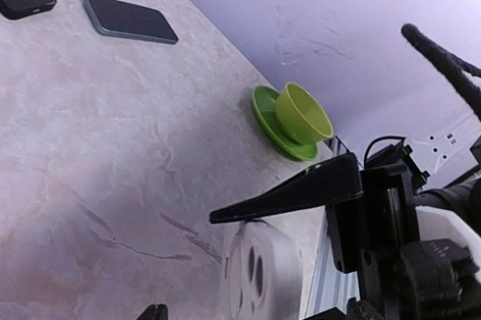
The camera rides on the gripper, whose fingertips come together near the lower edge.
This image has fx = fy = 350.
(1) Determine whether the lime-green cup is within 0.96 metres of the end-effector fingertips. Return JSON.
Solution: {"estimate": true}
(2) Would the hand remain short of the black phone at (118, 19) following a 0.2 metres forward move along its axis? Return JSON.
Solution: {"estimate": true}
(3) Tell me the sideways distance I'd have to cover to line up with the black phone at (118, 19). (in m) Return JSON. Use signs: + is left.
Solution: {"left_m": 0.170}
